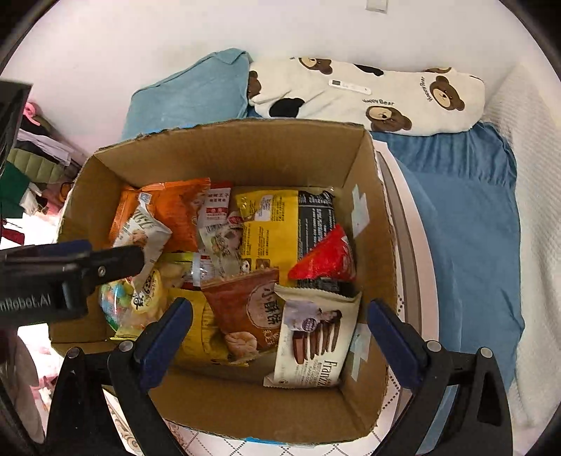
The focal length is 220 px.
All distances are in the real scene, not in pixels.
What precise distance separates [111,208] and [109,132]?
151.3 cm

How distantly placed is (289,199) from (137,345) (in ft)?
0.64

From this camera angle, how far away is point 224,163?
0.23m

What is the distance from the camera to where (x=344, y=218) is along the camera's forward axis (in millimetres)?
241

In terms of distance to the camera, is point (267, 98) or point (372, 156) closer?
point (372, 156)

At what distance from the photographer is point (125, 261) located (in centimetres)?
10.9

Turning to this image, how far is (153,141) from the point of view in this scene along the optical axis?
190 mm

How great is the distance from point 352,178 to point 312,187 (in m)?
0.06

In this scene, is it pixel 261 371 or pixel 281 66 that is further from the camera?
pixel 281 66

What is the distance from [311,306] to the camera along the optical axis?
168 millimetres

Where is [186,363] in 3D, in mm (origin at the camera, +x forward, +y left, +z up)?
(202, 106, -145)

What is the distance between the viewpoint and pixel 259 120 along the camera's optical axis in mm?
175

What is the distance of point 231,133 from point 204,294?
148 millimetres

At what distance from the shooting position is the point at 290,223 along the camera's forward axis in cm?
21.7

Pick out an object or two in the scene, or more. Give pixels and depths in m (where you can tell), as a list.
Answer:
- blue sheet [466, 210]
- white Franzzi wafer packet [315, 336]: 0.171 m
- brown biscuit packet [252, 309]: 0.179 m
- open cardboard box [245, 147]: 0.206 m

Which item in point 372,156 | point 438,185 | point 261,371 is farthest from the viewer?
point 438,185

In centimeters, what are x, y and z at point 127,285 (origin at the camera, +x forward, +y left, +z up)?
(21.0, 18.1, -5.7)

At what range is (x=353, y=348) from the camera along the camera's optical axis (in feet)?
0.57
